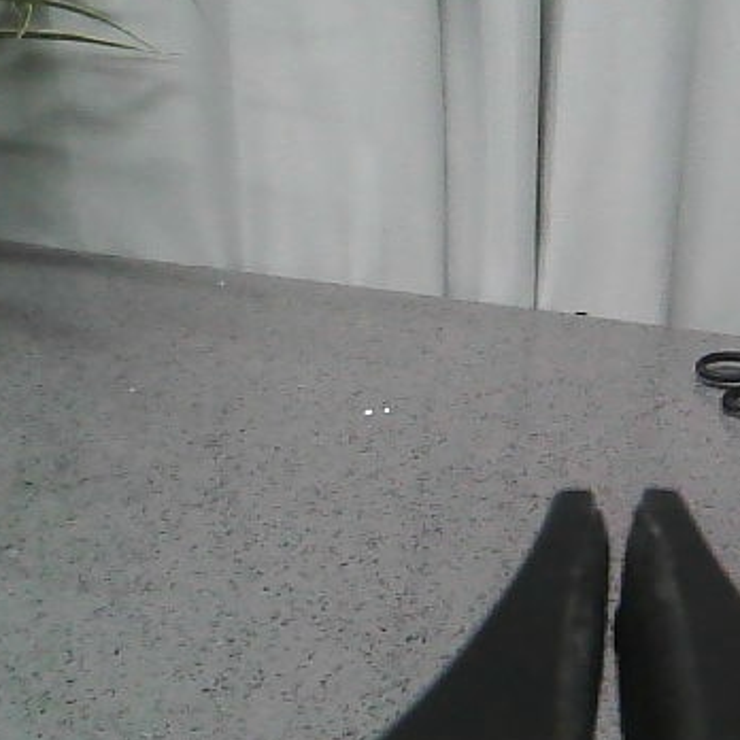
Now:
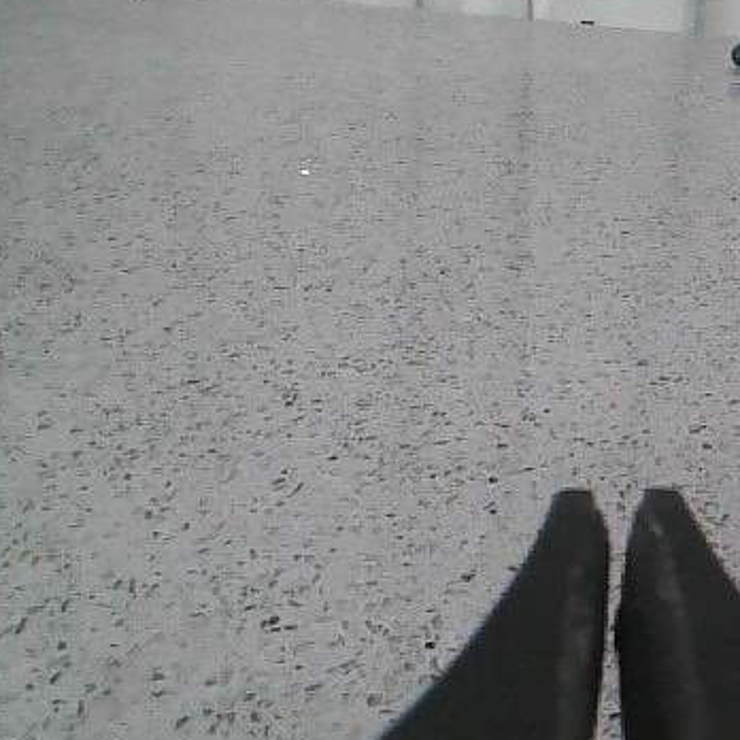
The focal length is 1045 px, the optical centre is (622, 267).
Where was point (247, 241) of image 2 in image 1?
[356, 587]
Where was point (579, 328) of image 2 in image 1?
hidden
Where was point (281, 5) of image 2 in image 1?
[335, 294]
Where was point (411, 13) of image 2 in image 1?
[441, 301]
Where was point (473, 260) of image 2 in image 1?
hidden
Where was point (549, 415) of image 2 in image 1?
out of view
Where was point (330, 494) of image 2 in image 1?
out of view
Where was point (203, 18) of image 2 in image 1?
[276, 314]
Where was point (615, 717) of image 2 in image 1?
on the gripper
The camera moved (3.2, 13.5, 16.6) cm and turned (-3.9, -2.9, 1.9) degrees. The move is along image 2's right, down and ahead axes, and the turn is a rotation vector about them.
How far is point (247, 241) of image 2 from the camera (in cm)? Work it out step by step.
In image 1: (356, 587)
Lens distortion: small
With the camera's turn undone = (356, 587) rotated by (3.9, 2.9, -1.9) degrees = (425, 515)
Parallax in y = 515 - 241 = 274 px
Pixels from centre = 515 - 267 = 248 px
Depth = (focal length * move down - pixels from centre * move ahead) / parallax = (1045 * 13.5 - 248 * 16.6) / 274 = (14107.5 - 4116.8) / 274 = 9990.7 / 274 = 36.5 cm
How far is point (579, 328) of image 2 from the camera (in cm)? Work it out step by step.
In image 1: hidden, so can't triangulate
Depth: about 32.8 cm
